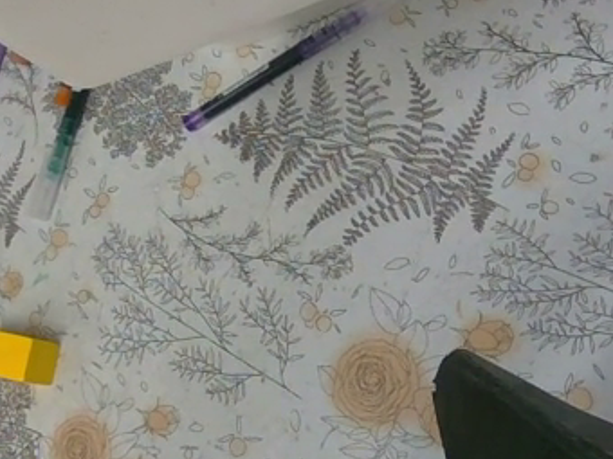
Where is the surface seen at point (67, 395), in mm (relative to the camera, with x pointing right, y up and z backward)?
(-137, -95, -431)

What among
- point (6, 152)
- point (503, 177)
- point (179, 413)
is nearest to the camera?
point (503, 177)

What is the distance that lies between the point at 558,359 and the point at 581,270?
1.57 inches

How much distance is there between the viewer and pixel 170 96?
45.9 centimetres

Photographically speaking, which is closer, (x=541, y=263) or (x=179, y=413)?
(x=541, y=263)

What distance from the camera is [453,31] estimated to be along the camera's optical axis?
40.6 centimetres

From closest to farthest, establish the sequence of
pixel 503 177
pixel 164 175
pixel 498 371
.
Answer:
1. pixel 498 371
2. pixel 503 177
3. pixel 164 175

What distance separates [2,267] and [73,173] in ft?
0.245

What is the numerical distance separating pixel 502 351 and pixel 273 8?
0.187 meters

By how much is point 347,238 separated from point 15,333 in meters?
0.195

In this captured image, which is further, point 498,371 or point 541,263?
point 541,263

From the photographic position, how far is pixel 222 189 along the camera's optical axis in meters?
0.429

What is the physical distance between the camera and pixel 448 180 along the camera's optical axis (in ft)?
1.265

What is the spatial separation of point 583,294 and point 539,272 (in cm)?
2.0

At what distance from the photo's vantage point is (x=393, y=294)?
380 mm

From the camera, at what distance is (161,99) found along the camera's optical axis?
0.461 metres

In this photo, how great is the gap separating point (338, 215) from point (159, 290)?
0.109m

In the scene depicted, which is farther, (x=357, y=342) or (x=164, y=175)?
(x=164, y=175)

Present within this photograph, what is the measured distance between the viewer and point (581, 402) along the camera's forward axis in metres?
0.340

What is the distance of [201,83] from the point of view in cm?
45.4

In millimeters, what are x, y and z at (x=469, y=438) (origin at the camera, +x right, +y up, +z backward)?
(27, -35, -132)

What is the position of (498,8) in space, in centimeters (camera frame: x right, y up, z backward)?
(9.2, 10.8, -40.1)

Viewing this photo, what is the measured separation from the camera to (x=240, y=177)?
42.8 centimetres
